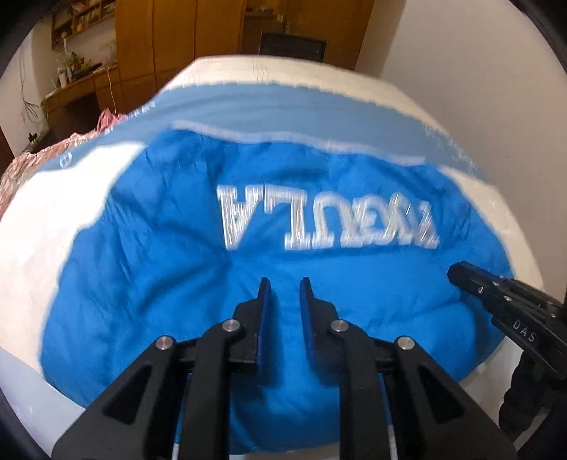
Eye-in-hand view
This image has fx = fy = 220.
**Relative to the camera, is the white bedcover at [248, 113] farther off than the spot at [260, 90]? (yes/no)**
no

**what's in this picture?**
a shiny blue item with big pale letters lies on a light-colored cover, with black gripper fingers reaching in from the bottom.

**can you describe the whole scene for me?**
a puffy, shiny blue item with pale lettering is spread out on a white surface that has a grayish-blue stripe. black gripper parts come in from the bottom and the right side. brown wooden panels and a plain pale wall are visible in the background.

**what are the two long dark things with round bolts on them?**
they're the fingers of the black gripper.

